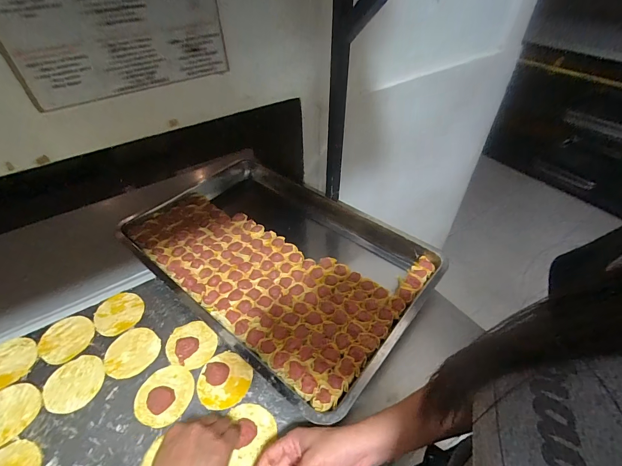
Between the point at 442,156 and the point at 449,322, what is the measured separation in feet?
2.51

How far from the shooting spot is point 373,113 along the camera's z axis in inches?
31.92

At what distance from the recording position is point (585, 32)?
41.34 inches

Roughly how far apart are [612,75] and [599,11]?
54.8cm

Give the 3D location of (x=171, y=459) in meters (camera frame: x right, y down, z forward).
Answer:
(-0.143, 0.233, 0.332)

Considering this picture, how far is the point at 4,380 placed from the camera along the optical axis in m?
0.50

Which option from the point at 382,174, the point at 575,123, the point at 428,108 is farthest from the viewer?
the point at 575,123

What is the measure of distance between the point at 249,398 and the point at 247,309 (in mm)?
139

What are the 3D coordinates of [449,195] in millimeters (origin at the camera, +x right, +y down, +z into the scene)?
(588, -160, 1366)

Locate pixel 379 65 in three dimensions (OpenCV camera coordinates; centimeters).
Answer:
(14.6, -35.5, 68.6)

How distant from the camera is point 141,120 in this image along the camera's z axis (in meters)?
0.51

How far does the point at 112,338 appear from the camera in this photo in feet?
1.82

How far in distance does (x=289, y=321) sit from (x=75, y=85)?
18.15 inches

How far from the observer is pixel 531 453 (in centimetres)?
17.1

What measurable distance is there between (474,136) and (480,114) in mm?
103

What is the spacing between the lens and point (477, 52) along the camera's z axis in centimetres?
82.4

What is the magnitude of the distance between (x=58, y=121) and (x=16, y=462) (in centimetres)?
45.7

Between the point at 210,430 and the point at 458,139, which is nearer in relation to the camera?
the point at 210,430

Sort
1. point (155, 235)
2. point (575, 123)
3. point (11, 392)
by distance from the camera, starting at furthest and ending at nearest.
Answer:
point (575, 123), point (155, 235), point (11, 392)

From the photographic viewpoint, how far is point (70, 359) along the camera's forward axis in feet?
1.72

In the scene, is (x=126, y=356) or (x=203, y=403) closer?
(x=203, y=403)

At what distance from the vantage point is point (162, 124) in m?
0.53

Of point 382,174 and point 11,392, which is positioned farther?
point 382,174
